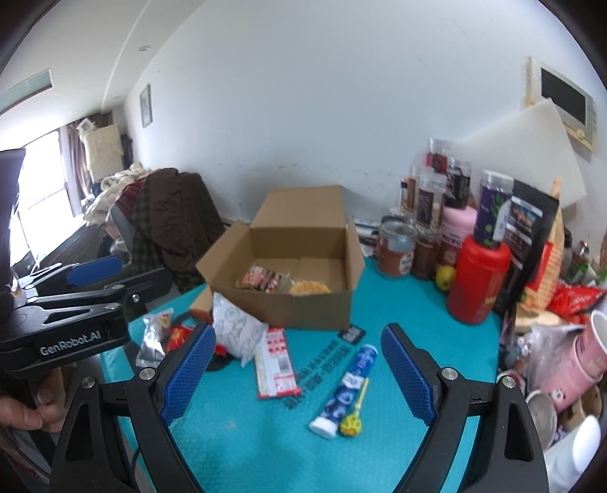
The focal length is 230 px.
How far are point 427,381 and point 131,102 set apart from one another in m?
3.026

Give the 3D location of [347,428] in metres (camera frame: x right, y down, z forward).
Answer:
(0.055, 0.193, 0.211)

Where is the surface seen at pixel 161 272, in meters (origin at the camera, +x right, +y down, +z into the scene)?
(-0.091, 0.009, 0.135)

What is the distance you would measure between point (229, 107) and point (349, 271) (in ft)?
2.965

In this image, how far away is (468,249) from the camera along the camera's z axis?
0.312m

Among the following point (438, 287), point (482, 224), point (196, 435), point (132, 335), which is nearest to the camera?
point (196, 435)

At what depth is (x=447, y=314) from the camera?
37.2 cm

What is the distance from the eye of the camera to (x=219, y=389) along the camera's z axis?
282 mm

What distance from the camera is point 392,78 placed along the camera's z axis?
0.437 metres

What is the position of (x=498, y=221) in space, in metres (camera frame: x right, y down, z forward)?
(0.299, -0.056, 0.252)

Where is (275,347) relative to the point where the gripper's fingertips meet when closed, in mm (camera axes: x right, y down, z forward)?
(-38, 99, 212)

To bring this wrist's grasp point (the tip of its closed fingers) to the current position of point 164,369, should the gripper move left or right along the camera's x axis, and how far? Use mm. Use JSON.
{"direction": "left", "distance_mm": 52}

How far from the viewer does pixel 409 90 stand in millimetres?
428

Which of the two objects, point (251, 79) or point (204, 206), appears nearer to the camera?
point (251, 79)

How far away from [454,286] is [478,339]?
111 mm

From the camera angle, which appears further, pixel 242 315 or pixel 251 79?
pixel 251 79

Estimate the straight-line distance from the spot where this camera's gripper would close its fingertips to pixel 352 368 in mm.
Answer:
199

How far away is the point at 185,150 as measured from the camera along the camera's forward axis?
1220 mm

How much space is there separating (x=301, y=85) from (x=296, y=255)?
0.554m

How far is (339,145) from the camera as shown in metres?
0.639

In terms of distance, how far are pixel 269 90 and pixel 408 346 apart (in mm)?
898

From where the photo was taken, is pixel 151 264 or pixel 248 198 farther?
pixel 248 198

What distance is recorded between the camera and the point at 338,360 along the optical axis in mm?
322

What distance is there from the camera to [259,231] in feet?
1.808

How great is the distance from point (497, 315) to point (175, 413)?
525 millimetres

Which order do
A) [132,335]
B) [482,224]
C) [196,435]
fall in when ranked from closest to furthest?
[196,435] → [482,224] → [132,335]

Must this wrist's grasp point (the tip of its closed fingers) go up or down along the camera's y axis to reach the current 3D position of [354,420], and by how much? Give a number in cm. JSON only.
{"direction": "down", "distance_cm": 15.1}
